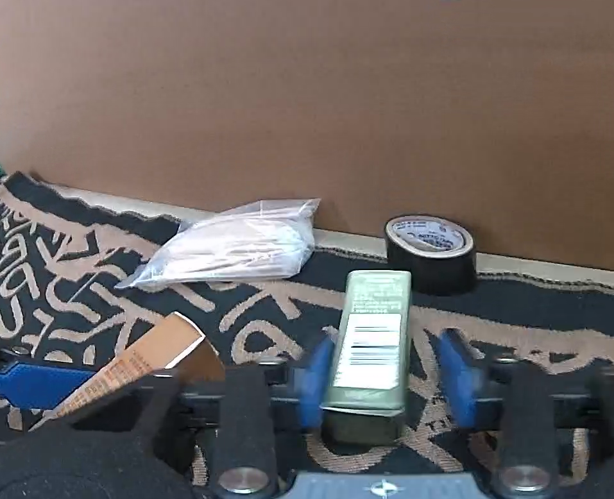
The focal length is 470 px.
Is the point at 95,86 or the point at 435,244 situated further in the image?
the point at 95,86

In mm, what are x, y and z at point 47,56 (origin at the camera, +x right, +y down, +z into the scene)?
(-204, -140, 304)

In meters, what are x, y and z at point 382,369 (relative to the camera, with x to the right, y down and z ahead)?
(0.020, 0.033, 0.128)

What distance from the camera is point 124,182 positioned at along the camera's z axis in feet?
1.117

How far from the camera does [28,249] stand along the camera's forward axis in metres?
0.319

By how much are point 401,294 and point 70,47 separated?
28.2 centimetres

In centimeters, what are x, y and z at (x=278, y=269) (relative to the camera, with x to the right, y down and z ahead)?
(-1.4, 1.0, 22.7)

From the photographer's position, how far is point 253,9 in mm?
192

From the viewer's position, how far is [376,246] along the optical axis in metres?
0.234

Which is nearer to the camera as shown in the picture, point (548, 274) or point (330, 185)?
point (548, 274)

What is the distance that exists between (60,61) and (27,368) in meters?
0.245

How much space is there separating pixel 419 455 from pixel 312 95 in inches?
6.05

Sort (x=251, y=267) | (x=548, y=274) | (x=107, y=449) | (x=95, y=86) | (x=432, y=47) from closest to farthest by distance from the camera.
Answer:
(x=107, y=449) → (x=432, y=47) → (x=548, y=274) → (x=251, y=267) → (x=95, y=86)

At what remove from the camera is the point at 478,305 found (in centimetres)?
18.4

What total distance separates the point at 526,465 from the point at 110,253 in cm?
27.8

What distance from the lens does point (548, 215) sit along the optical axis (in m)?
0.180

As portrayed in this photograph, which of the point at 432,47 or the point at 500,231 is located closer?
the point at 432,47

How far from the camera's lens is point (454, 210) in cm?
20.4

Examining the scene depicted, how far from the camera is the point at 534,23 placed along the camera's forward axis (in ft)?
0.448

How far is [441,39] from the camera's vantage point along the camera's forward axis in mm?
159

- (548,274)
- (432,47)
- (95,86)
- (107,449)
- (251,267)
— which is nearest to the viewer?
(107,449)

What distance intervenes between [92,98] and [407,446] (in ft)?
0.973

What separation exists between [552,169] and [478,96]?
0.136 ft
